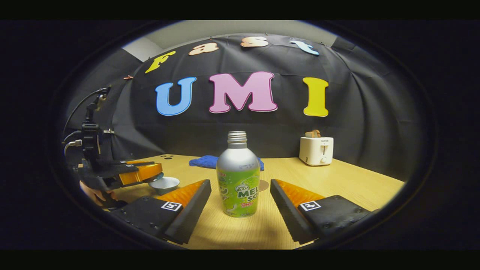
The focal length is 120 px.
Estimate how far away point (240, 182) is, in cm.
17.4
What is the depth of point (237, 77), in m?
0.636
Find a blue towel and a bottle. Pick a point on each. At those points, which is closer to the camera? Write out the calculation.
Blue towel: pixel (207, 161), depth ≈ 55.7 cm
Bottle: pixel (237, 163), depth ≈ 17.4 cm
Depths: 17.4 < 55.7
Closer to the camera: bottle
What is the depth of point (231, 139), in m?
0.191
